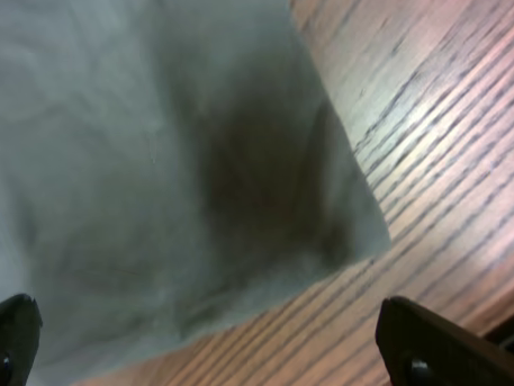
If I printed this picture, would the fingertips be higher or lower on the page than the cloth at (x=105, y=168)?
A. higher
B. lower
B
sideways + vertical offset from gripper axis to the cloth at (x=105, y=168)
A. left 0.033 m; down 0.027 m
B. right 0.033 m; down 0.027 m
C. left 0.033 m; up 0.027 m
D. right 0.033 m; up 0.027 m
C
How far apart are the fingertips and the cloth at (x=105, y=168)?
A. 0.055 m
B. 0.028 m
A
